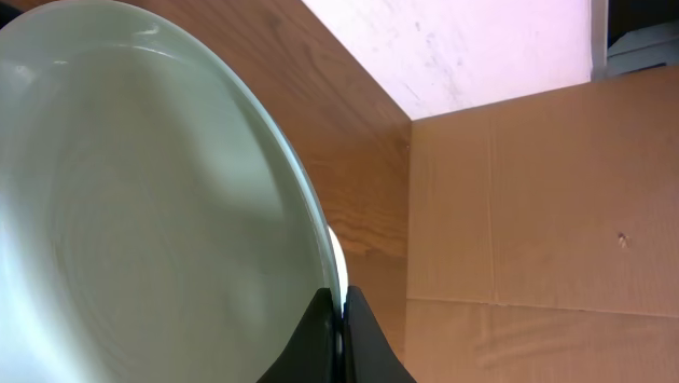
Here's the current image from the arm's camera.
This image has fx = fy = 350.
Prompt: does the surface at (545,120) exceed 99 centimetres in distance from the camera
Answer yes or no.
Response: No.

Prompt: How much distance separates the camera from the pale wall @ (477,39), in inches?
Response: Approximately 23.1 inches.

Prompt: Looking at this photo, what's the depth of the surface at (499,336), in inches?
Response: Maybe 23.7 inches.

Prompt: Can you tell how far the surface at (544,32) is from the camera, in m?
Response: Looks like 0.559 metres.

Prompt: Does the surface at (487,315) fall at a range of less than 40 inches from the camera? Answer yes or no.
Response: Yes.

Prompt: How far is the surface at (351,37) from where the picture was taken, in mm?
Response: 618 millimetres from the camera.

